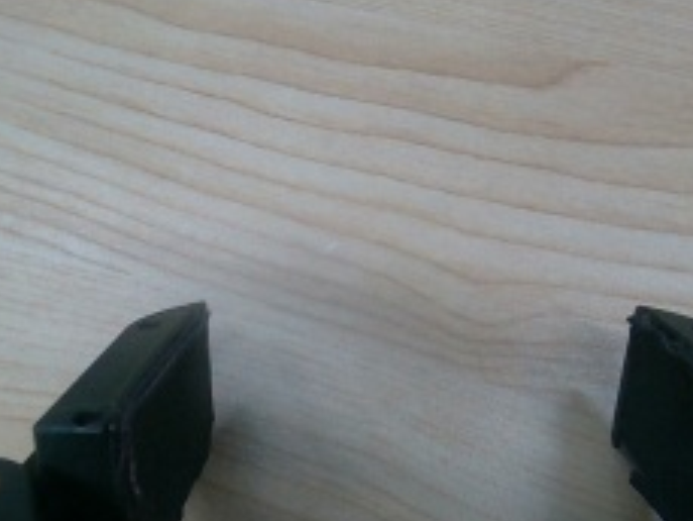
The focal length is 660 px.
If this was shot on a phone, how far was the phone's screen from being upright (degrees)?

56

